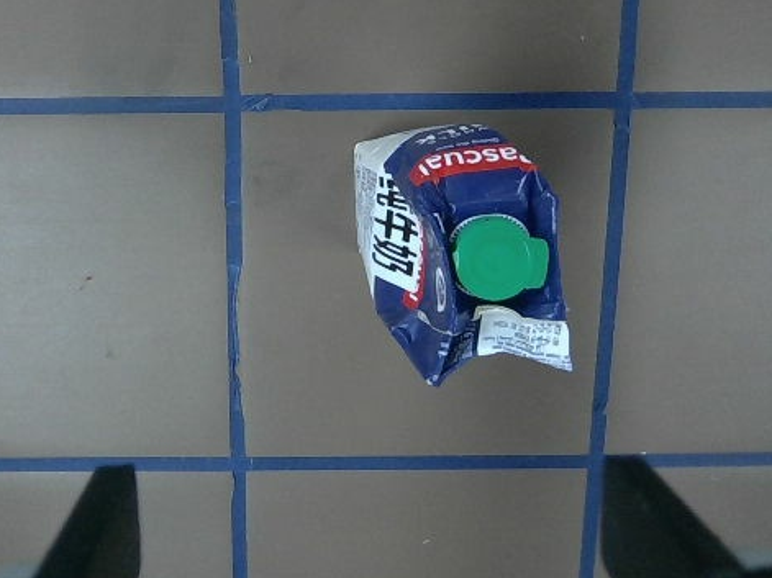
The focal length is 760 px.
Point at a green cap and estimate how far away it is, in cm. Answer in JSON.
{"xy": [499, 261], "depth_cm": 28.4}
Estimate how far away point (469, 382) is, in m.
0.496
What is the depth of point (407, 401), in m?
0.499
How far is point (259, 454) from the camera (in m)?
0.506
